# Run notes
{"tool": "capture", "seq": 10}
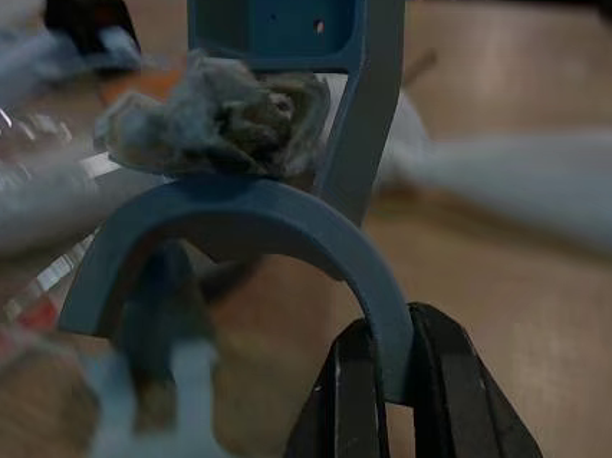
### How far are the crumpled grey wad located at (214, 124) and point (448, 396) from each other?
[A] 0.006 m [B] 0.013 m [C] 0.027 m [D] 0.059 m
[D]

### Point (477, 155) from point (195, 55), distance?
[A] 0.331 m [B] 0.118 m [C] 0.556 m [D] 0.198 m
[B]

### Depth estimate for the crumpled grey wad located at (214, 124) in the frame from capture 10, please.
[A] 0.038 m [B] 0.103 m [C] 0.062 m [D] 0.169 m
[B]

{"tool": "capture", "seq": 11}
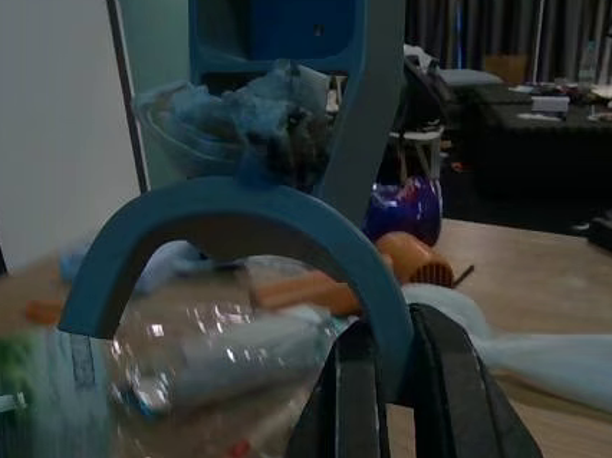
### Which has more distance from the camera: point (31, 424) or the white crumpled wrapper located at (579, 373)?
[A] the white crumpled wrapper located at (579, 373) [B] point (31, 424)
[A]

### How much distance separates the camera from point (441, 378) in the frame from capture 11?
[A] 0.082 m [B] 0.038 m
[A]

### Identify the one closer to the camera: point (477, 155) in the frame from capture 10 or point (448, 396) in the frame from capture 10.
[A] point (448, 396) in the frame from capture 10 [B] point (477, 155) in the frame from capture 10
[A]

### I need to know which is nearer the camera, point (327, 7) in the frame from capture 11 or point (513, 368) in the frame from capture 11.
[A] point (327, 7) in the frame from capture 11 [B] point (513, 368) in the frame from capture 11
[A]

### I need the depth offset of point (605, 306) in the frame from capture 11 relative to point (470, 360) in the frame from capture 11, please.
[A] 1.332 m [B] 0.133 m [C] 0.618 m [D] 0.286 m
[D]

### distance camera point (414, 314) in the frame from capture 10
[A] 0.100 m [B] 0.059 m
[A]

